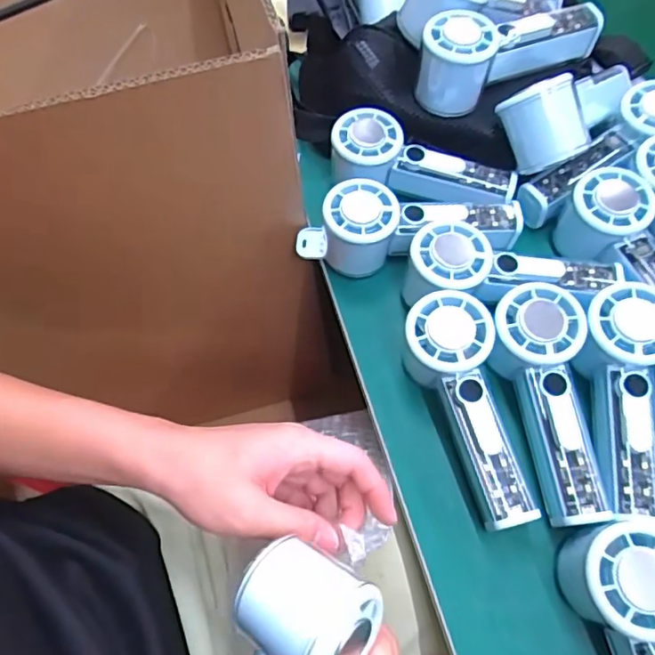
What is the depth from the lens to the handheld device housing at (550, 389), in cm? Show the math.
Edges: (530, 283), (562, 527)
Actual span parallel to the image plane ≈ 16.3 cm
Apparent span = √((562 − 530)² + (527 − 283)²) = 246 px
Focal length ≈ 550 px
Depth = focal length × actual span / apparent span = 550 × 16.3 / 246 = 36.4 cm
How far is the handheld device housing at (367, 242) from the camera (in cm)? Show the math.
Edges: (323, 226), (522, 226)
Actual span parallel to the image plane ≈ 15.7 cm
Apparent span = 522 − 323 = 199 px
Depth = focal length × actual span / apparent span = 550 × 15.7 / 199 = 43.4 cm
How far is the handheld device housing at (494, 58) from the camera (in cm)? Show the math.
Edges: (420, 51), (596, 42)
Actual span parallel to the image plane ≈ 14.5 cm
Apparent span = √((596 − 420)² + (51 − 42)²) = 176 px
Depth = focal length × actual span / apparent span = 550 × 14.5 / 176 = 45.3 cm
